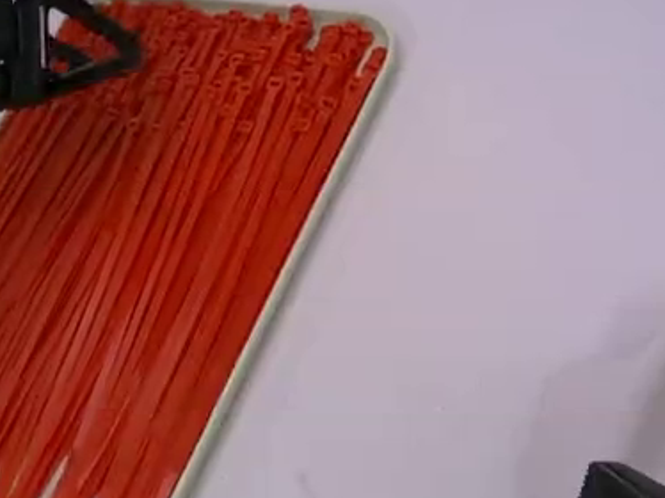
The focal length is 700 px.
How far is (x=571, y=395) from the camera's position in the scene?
262mm

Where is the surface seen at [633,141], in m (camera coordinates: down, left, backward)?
(-0.050, -0.140, -0.346)

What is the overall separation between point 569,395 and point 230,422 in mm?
157

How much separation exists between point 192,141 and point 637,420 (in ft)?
0.88

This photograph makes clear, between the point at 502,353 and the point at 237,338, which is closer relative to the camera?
the point at 502,353

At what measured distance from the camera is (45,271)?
0.40m

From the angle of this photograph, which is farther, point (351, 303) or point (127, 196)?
point (127, 196)

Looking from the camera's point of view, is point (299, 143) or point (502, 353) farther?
point (299, 143)

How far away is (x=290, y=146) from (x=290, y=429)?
0.15m

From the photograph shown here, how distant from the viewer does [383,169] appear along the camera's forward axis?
37.7cm

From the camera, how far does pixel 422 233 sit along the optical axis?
0.35 metres

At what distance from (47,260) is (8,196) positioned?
0.07 meters

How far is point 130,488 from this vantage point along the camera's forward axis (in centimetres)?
32.9

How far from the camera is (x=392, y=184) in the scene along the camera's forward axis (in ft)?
1.22

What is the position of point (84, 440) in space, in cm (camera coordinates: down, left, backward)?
(9.9, 12.7, -34.5)

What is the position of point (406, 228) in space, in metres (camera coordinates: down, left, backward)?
(-0.010, -0.036, -0.358)

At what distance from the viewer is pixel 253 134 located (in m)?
0.40

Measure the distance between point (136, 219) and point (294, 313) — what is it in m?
0.12

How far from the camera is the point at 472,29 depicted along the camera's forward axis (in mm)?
403

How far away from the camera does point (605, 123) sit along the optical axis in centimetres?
35.4

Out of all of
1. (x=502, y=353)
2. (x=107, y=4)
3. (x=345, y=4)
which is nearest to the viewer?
(x=502, y=353)

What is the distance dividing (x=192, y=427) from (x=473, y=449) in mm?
129

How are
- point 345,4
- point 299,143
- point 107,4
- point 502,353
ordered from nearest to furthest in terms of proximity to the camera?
point 502,353 → point 299,143 → point 345,4 → point 107,4
